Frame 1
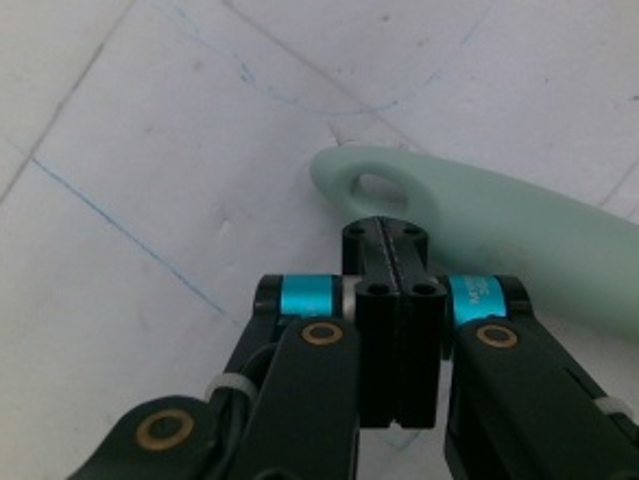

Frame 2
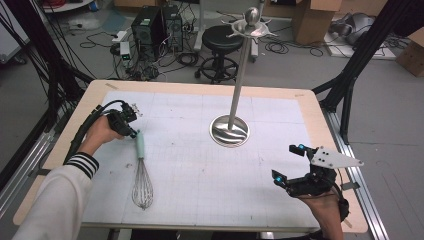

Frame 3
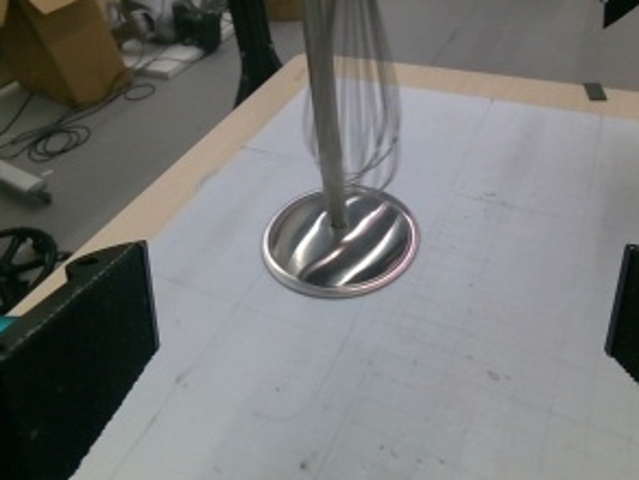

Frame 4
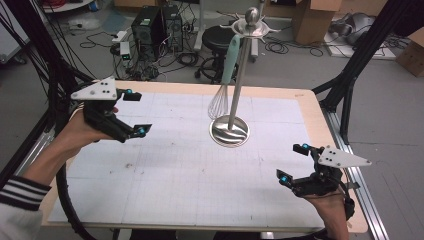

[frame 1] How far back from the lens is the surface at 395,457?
12.1 cm
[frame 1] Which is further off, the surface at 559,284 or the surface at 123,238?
the surface at 123,238
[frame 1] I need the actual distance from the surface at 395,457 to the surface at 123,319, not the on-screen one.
8.1 cm
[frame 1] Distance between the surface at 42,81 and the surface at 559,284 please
13.9 cm
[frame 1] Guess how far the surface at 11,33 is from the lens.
13.1 cm
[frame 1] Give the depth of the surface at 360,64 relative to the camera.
11.8 cm
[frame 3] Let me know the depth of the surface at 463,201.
47.0 cm
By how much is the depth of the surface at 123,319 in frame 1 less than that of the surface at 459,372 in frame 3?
21.2 cm
